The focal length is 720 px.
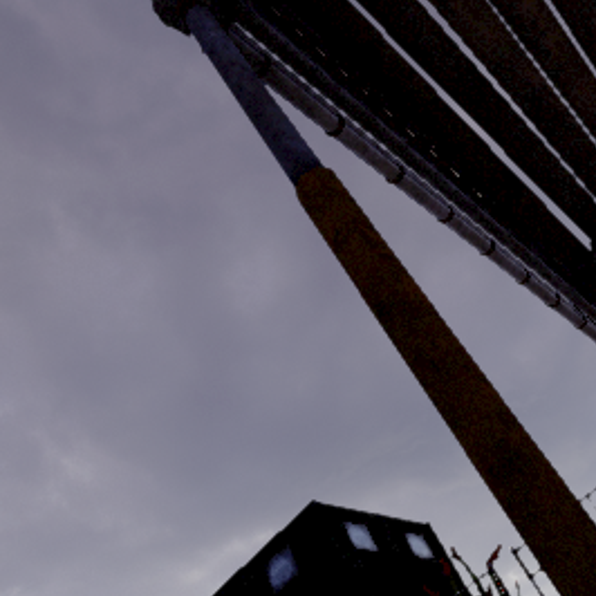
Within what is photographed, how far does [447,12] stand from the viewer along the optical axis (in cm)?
325

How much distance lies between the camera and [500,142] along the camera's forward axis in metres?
3.82

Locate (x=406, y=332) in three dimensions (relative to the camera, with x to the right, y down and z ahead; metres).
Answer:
(0.18, 0.07, 1.17)

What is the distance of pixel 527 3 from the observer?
11.1 feet

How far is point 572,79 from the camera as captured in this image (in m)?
3.74

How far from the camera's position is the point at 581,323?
3864 mm

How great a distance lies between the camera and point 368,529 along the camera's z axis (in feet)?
54.2

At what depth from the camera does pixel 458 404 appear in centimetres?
105

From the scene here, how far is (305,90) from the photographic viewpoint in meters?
2.41

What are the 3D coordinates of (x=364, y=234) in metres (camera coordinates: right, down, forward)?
(0.13, -0.10, 1.34)

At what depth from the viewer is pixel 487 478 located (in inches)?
38.9
